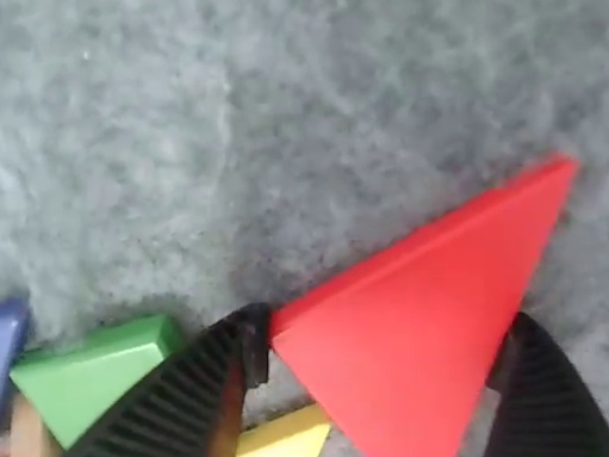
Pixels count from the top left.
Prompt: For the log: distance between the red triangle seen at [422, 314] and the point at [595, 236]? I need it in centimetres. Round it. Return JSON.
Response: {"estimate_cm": 4}

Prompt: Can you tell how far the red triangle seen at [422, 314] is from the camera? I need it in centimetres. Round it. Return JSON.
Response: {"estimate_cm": 10}

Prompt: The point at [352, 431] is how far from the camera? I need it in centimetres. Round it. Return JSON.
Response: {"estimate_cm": 12}

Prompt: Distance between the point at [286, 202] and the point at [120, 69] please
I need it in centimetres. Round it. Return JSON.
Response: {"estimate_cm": 4}

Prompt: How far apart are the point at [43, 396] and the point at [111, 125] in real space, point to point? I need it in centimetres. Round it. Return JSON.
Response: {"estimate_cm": 6}

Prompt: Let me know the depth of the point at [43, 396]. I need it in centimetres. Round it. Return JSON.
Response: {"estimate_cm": 12}

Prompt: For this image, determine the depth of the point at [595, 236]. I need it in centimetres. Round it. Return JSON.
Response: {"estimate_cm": 10}

